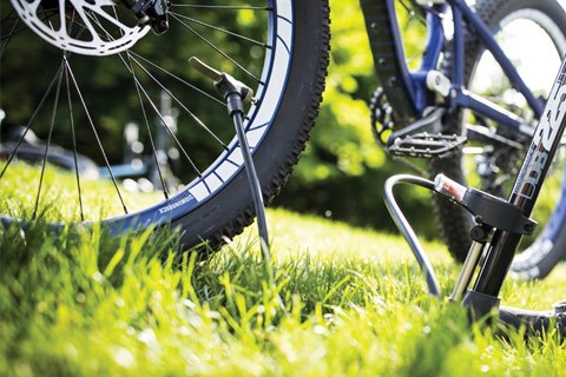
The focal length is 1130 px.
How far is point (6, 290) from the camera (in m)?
1.018
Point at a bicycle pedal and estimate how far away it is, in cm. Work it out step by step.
Location: (427, 145)
Edges: (389, 147), (465, 141)
Apparent size = √((465 − 389)² + (147 − 141)²) = 76 px
True size ≈ 11.1 cm
Depth = focal length × true size / apparent size = 1130 × 11.1 / 76 = 165.0 cm
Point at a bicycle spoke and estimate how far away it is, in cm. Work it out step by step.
Location: (96, 136)
Edges: (65, 58), (126, 213)
Apparent size = √((126 − 65)² + (213 − 58)²) = 167 px
True size ≈ 19.5 cm
Depth = focal length × true size / apparent size = 1130 × 19.5 / 167 = 131.9 cm
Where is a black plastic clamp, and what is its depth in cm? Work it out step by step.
Location: (486, 207)
Edges: (434, 182), (533, 231)
Apparent size = √((533 − 434)² + (231 − 182)²) = 110 px
True size ≈ 12.2 cm
Depth = focal length × true size / apparent size = 1130 × 12.2 / 110 = 125.3 cm
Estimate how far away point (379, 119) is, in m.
1.787
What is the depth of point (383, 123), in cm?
177.6
